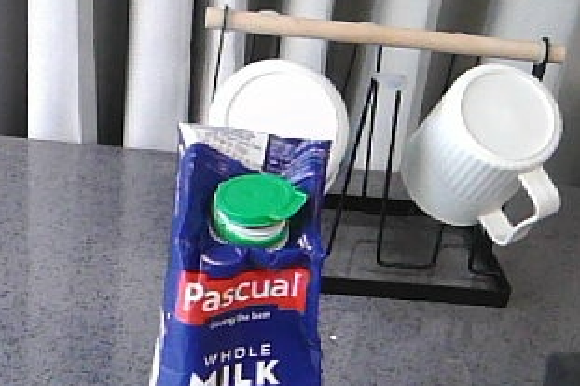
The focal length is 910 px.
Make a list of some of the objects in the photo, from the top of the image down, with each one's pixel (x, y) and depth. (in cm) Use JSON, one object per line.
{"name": "white mug", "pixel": [276, 97], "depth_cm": 56.2}
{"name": "white mug", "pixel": [493, 133], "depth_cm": 58.3}
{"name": "black metal dish rack", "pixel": [379, 243], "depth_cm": 69.8}
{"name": "wooden mug stand", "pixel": [383, 245], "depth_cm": 71.6}

